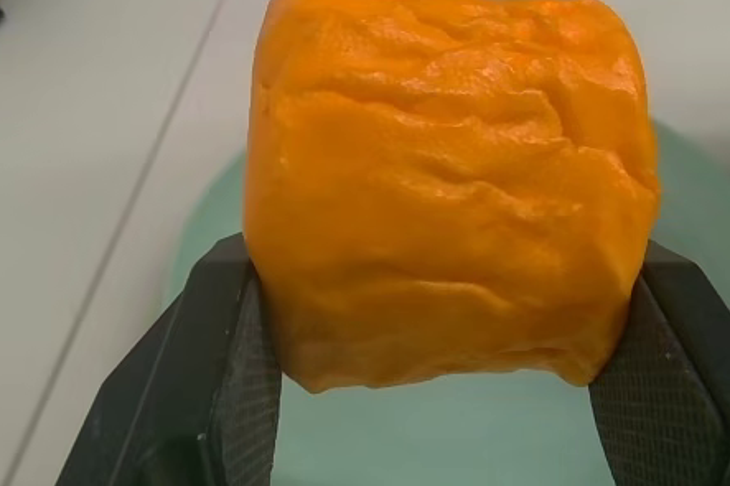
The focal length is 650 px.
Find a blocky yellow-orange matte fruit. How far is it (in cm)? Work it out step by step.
Position in the image: (453, 190)
Edges: (246, 184), (658, 184)
Span in the image = 658 − 246 = 412 px
Real span ≈ 5.0 cm
Distance = focal length × real span ÷ span in the image = 650 × 5.0 ÷ 412 = 7.9 cm
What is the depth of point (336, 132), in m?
0.08
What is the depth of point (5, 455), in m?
0.20
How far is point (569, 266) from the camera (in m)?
0.07
